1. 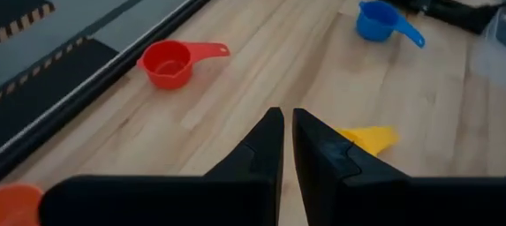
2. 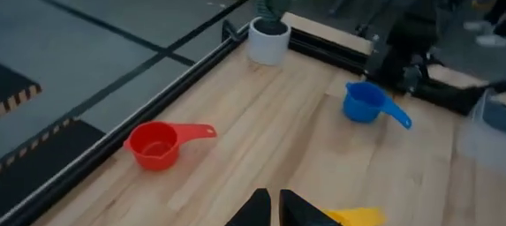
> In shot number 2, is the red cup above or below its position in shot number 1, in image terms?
below
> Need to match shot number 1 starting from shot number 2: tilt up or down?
down
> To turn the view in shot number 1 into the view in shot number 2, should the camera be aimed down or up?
up
